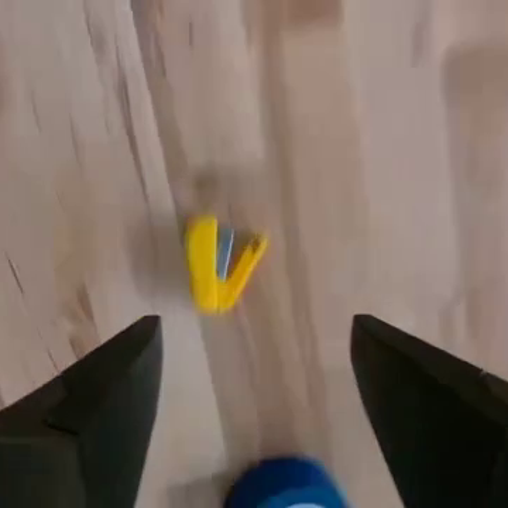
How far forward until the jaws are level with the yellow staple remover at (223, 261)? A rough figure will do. 85 mm
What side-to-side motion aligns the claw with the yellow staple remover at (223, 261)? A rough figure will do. 8 mm to the left
